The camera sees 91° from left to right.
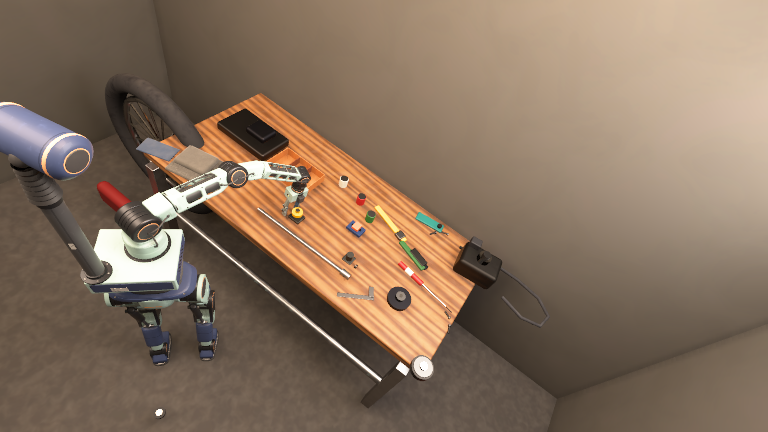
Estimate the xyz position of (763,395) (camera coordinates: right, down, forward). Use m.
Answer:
(1.374, 0.650, 1.374)

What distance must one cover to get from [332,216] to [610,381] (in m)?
1.876

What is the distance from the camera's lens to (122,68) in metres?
2.671

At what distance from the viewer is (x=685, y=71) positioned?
123.4 centimetres

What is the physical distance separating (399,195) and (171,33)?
6.552ft

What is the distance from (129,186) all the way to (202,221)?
0.581 metres

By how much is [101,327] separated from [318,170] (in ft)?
4.945

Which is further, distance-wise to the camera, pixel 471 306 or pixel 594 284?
pixel 471 306

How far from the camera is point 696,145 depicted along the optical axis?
4.372ft

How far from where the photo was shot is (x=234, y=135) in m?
2.143

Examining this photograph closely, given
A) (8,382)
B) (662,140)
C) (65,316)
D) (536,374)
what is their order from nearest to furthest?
(662,140), (8,382), (65,316), (536,374)

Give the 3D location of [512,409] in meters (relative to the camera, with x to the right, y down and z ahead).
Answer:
(0.843, 1.270, 2.490)

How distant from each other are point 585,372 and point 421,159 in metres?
1.639

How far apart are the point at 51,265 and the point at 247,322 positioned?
1.191 metres

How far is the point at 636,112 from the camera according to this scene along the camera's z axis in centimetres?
137.6

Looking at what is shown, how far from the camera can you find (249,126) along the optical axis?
2.146m

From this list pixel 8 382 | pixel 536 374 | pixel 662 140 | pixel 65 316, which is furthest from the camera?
pixel 536 374

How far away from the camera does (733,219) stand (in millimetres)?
1401

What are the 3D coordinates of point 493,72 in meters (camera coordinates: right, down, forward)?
(0.455, -0.597, 1.578)

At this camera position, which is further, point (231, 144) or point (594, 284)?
point (231, 144)

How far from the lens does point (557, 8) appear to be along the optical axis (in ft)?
4.357

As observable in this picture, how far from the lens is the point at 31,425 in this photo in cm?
181.6
